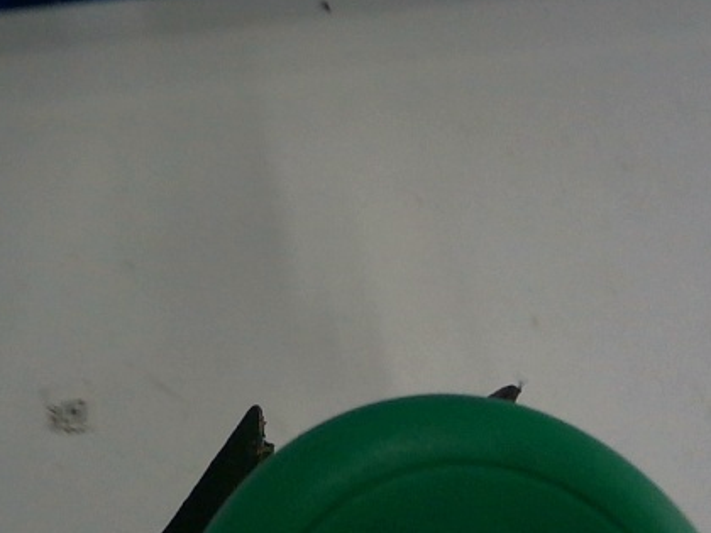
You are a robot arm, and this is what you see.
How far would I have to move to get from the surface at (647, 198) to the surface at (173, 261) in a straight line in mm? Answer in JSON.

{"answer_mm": 200}

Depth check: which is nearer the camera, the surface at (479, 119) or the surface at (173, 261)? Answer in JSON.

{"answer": "surface at (173, 261)"}

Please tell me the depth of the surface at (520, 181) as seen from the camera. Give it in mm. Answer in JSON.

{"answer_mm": 296}

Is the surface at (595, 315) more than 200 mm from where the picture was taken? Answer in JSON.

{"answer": true}

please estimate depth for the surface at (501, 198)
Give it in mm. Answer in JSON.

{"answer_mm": 291}

